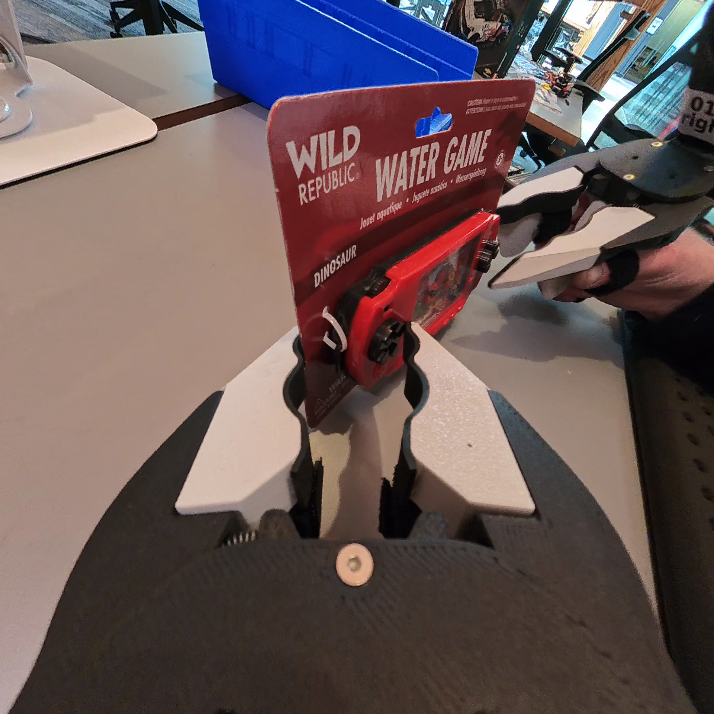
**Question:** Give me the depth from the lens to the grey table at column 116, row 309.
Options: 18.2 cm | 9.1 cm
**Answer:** 18.2 cm

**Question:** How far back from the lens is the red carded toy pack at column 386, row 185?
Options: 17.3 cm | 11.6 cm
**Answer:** 11.6 cm

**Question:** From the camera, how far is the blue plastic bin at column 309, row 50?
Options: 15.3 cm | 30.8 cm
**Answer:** 30.8 cm

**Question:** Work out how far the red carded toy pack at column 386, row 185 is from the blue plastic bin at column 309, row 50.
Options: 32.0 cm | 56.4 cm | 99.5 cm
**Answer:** 32.0 cm

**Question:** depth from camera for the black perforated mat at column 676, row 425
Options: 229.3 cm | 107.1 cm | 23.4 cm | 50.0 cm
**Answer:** 23.4 cm

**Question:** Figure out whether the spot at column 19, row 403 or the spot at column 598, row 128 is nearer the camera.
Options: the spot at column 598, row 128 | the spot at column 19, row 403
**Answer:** the spot at column 19, row 403

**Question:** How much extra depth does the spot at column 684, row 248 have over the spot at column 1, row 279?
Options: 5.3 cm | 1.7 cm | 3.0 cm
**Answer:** 5.3 cm

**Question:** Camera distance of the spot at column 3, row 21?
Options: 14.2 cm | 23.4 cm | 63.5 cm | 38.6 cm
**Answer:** 23.4 cm

